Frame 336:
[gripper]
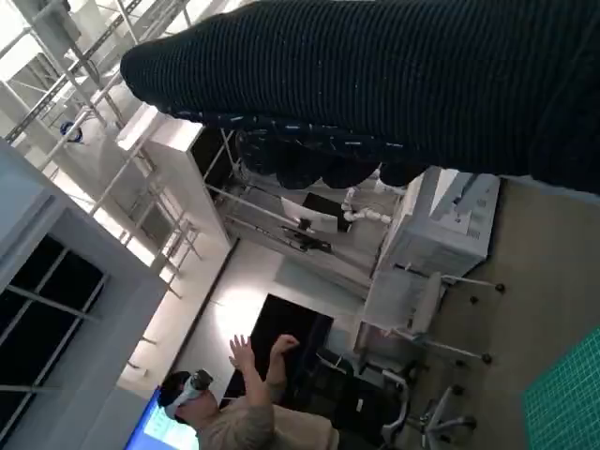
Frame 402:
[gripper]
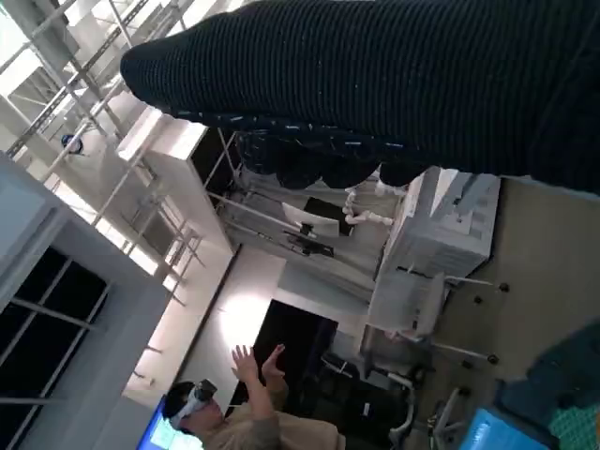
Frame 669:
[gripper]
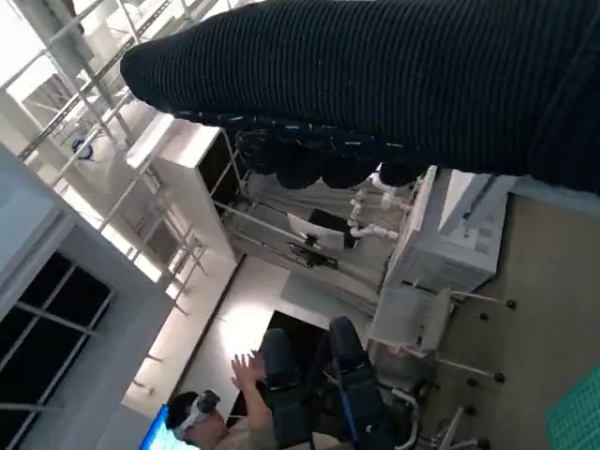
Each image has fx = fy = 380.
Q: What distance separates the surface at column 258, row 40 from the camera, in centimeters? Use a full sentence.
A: The surface at column 258, row 40 lies at roughly 8.0 cm from the camera.
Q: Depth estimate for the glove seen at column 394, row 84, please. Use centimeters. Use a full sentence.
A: The glove seen at column 394, row 84 sits 7.1 cm from the camera.
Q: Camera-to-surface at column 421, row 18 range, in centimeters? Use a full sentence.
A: The photo places the surface at column 421, row 18 at a depth of 6.9 cm.
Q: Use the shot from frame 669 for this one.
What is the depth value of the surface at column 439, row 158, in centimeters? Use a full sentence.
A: The distance from the camera to the surface at column 439, row 158 is 7.6 cm.
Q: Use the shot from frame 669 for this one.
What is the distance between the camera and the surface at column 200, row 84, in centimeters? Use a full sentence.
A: From the look of it, the surface at column 200, row 84 is 8.6 cm from the camera.
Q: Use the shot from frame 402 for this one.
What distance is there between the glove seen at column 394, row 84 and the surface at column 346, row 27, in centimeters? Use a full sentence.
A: The real-world distance between the glove seen at column 394, row 84 and the surface at column 346, row 27 is approximately 1.5 cm.
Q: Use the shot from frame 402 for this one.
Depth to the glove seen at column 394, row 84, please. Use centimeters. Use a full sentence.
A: The z-distance from the camera to the glove seen at column 394, row 84 is 7.0 cm.
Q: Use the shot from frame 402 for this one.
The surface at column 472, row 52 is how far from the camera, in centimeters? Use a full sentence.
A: The distance between the camera and the surface at column 472, row 52 comes out to 6.4 cm.
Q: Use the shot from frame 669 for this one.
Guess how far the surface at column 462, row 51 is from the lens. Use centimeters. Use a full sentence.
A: From where the picture was taken, the surface at column 462, row 51 is about 6.6 cm away.
